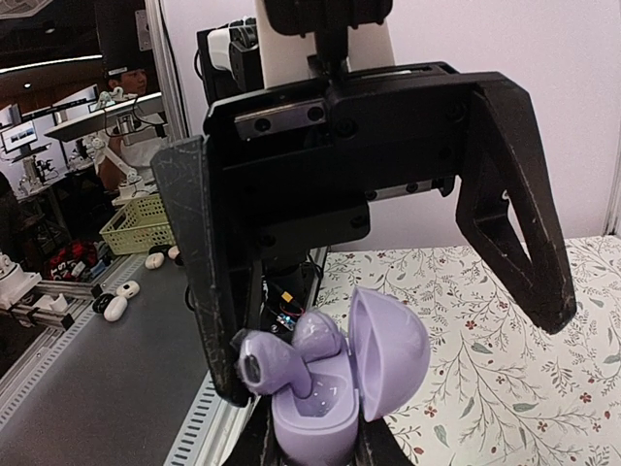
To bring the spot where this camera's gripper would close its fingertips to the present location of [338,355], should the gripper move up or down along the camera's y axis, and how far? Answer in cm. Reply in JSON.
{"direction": "up", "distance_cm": 1.9}

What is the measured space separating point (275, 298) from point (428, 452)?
0.329 metres

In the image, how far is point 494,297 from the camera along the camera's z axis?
482mm

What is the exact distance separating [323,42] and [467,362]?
425 mm

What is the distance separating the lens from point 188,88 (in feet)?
2.053

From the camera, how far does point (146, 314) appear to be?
0.573 m

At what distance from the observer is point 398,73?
106 mm

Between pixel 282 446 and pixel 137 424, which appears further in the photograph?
pixel 137 424

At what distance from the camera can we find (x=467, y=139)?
0.111 meters

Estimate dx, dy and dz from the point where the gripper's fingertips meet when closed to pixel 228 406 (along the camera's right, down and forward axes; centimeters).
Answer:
(-10.8, 17.3, 28.3)

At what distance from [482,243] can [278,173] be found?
8.2cm

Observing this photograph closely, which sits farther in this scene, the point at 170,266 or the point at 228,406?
the point at 170,266

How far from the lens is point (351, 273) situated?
2.020 ft

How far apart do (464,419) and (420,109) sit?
358 mm

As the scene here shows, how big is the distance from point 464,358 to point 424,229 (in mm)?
356

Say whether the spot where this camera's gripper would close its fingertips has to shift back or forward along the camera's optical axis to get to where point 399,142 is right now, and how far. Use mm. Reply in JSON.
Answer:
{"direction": "forward", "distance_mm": 23}

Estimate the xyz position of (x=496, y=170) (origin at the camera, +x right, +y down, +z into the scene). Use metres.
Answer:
(0.066, -0.022, 0.105)

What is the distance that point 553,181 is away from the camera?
59.5cm

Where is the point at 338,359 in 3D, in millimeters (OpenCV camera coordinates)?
(7, 34, 83)

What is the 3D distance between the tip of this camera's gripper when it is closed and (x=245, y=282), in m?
0.048

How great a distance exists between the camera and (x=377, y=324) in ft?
0.231

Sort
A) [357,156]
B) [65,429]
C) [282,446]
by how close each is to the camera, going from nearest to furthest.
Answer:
1. [282,446]
2. [357,156]
3. [65,429]

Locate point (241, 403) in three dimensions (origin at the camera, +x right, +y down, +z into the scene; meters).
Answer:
(-0.017, 0.042, 0.072)

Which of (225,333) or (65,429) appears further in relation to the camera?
(65,429)

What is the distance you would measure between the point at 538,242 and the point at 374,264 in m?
0.561

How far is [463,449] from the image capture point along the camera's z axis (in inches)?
10.89

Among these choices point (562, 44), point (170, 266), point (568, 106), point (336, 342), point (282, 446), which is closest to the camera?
point (282, 446)
